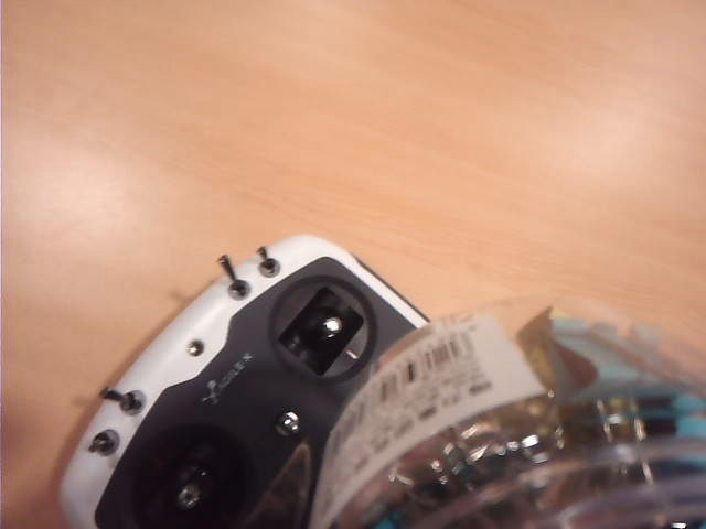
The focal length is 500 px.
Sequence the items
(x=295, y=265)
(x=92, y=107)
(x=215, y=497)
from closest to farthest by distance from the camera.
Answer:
(x=215, y=497) → (x=295, y=265) → (x=92, y=107)

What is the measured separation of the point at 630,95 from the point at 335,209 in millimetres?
254

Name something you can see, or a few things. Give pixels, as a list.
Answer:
- jar [519,431]

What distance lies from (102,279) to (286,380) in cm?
13.2

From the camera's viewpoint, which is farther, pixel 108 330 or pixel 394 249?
pixel 394 249

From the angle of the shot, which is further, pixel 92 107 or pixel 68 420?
pixel 92 107

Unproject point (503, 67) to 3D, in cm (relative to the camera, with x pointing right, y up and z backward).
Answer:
(10.6, 14.8, -37.6)

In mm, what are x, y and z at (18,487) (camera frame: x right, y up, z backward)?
(-167, -108, -243)

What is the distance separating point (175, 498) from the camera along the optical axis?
20.4 centimetres

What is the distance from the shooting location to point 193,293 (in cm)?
28.5

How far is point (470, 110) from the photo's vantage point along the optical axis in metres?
0.358

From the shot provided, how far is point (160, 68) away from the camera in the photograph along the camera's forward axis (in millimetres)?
326

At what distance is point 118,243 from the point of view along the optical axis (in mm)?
287

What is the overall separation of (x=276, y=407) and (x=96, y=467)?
72 mm

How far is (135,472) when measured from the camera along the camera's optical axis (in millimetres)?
199

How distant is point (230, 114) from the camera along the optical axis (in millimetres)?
325

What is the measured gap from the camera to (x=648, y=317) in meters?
0.330

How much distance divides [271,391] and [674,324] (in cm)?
27.1
